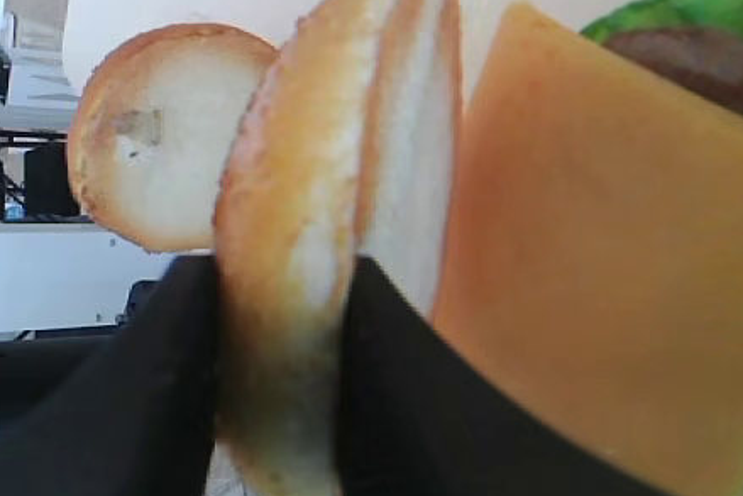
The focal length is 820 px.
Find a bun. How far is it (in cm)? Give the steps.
Pixel: (163, 104)
Edge pixels: (124, 236), (194, 23)
Size in pixels = √((194 − 124)² + (236 − 23)²) = 224 px
Actual size ≈ 8.6 cm
Distance from the camera = focal length × actual size / size in pixels = 820 × 8.6 / 224 = 31.5 cm
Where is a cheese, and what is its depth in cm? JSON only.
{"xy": [627, 290], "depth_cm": 15.0}
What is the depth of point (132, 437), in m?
0.072
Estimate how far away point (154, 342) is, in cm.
9.2
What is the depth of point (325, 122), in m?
0.107
